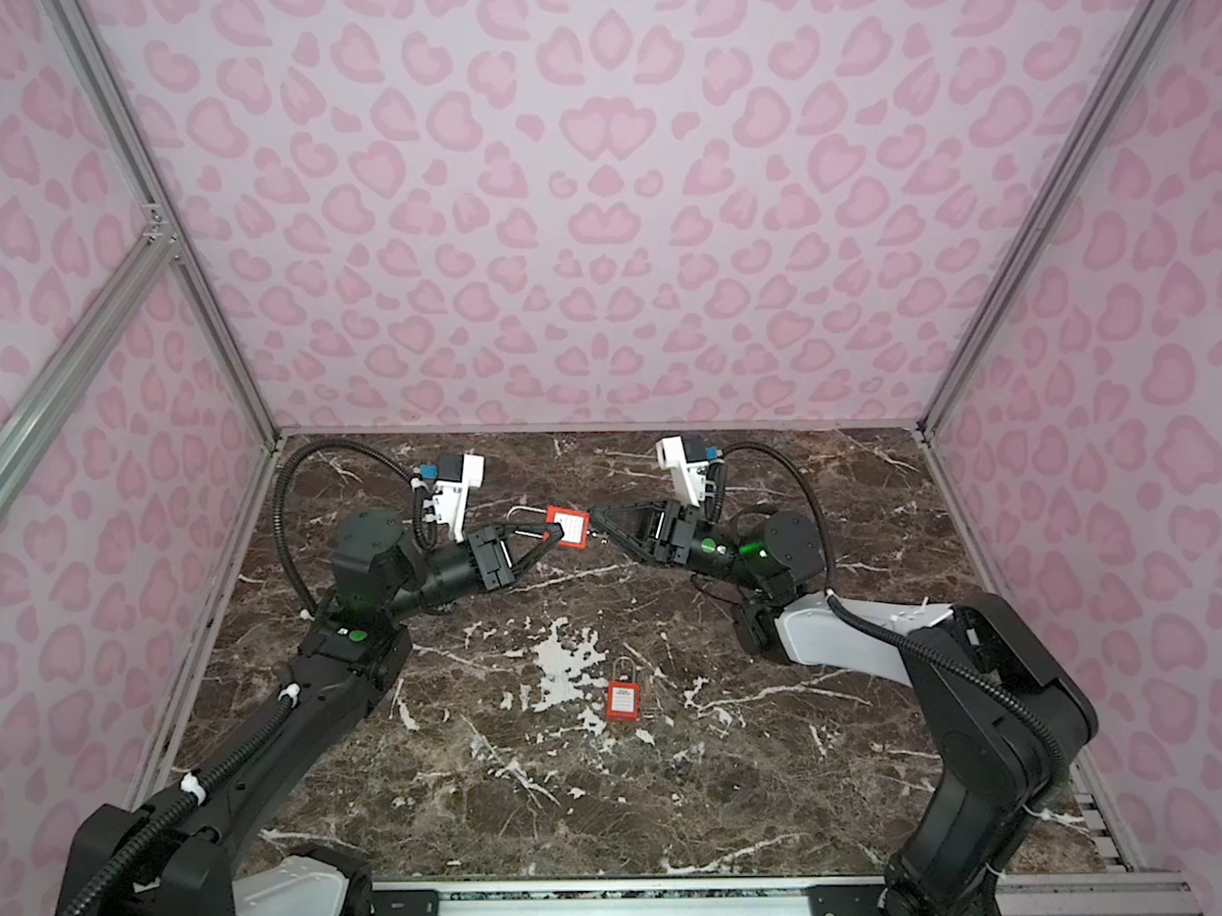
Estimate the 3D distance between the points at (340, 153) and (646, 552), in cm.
65.6
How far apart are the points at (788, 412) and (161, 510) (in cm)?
102.5
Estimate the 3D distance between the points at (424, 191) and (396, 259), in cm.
11.2
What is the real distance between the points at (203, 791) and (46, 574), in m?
0.469
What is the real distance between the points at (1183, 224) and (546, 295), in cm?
77.4
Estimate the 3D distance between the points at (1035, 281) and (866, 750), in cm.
70.7
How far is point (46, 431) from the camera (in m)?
0.710
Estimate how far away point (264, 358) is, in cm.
115.2
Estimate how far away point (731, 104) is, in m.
0.868
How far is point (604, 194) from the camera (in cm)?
94.8
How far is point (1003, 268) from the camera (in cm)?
102.0
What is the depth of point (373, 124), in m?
0.879
